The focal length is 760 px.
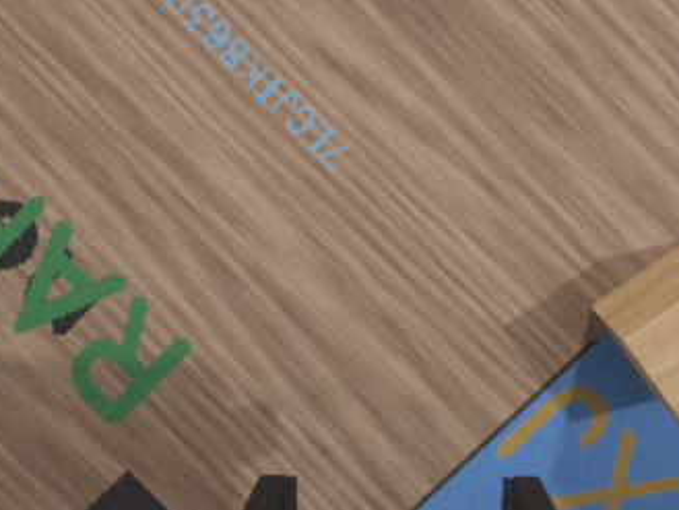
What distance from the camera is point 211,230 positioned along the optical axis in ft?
0.61

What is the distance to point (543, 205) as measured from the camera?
17.7 centimetres

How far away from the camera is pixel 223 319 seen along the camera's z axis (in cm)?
18.9

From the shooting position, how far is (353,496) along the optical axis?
0.19 m

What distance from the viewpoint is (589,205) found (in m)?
0.18

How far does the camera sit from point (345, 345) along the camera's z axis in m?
0.19

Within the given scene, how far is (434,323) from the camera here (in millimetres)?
184

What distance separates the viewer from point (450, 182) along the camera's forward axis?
178 millimetres
